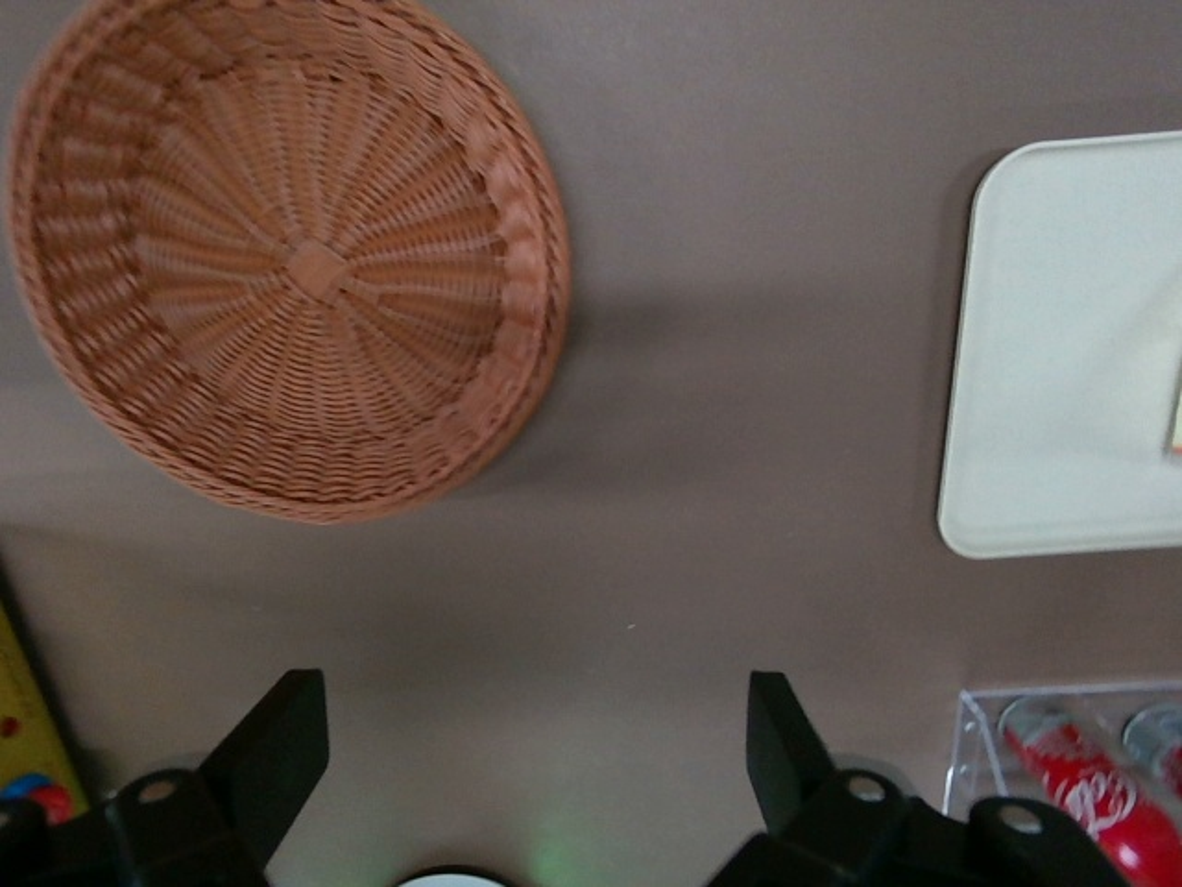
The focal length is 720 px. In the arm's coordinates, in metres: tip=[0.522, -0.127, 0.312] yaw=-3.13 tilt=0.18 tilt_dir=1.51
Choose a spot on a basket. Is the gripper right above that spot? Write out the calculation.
Basket: at (289, 259)
Going straight down, the gripper lands at: (579, 370)
Gap right in the image ≈ -0.170 m
Gap up in the image ≈ 0.072 m
Image right, in the arm's axes = (cos(yaw), sin(yaw)) = (cos(-3.13), sin(-3.13)) = (-1.000, -0.012)
Image up, in the arm's axes = (-sin(yaw), cos(yaw)) = (0.012, -1.000)
Move = gap right · image right + gap up · image up = -0.170 · (-1.000, -0.012) + 0.072 · (0.012, -1.000) = (0.171, -0.070) m
Target = tip + move = (0.522, -0.127) + (0.171, -0.070) = (0.693, -0.197) m
Distance to move = √(0.171² + (-0.070)²) = 0.185 m
Lined up (within 0.02 m)? 0.185 ≥ 0.02, so no
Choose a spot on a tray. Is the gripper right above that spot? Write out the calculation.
Tray: at (1053, 370)
Going straight down, the gripper lands at: (579, 370)
Gap right in the image ≈ 0.302 m
Gap up in the image ≈ -0.004 m
Image right, in the arm's axes = (cos(yaw), sin(yaw)) = (cos(-3.13), sin(-3.13)) = (-1.000, -0.012)
Image up, in the arm's axes = (-sin(yaw), cos(yaw)) = (0.012, -1.000)
Move = gap right · image right + gap up · image up = 0.302 · (-1.000, -0.012) + (-0.004) · (0.012, -1.000) = (-0.302, 0.000) m
Target = tip + move = (0.522, -0.127) + (-0.302, 0.000) = (0.220, -0.127) m
Distance to move = √((-0.302)² + 0.000²) = 0.302 m
Lined up (within 0.02 m)? 0.302 ≥ 0.02, so no
